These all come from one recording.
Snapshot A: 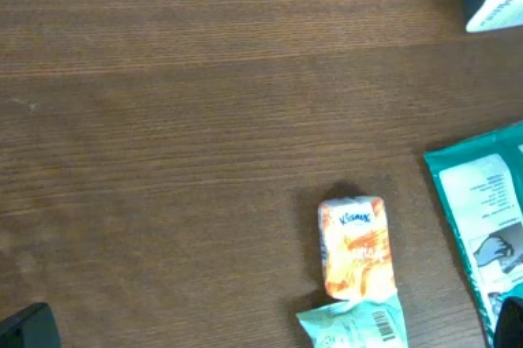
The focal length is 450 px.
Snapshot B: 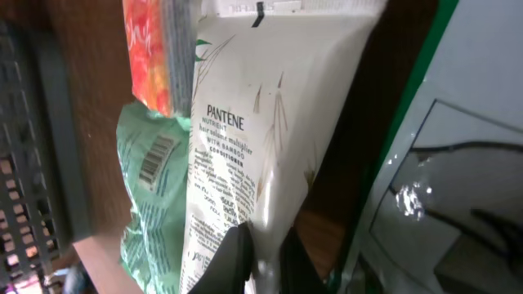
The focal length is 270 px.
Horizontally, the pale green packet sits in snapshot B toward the left.
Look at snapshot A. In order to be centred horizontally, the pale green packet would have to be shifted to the left.
